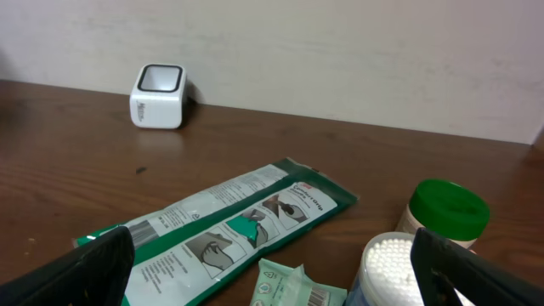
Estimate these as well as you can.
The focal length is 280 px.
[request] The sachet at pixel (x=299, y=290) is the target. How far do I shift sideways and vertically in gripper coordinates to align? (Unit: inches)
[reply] Right 1.0 inches, then down 5.3 inches.
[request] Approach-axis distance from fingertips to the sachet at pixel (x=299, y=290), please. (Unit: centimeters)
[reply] ~9.4 centimeters.
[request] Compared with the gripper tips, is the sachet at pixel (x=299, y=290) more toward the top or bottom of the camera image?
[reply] Bottom.
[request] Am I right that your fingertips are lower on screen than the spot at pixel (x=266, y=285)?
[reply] No.
